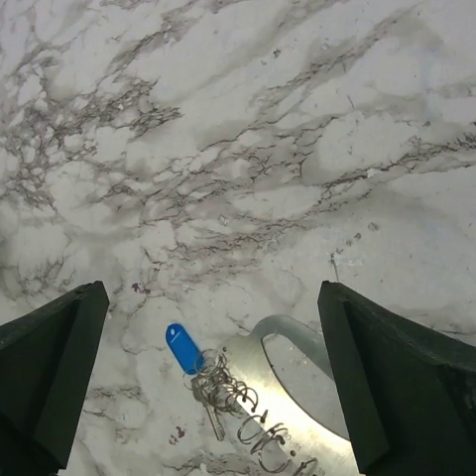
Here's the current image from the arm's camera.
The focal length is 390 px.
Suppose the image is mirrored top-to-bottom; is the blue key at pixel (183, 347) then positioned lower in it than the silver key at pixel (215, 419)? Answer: yes
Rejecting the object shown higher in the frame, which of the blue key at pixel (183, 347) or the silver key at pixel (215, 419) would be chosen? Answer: the silver key
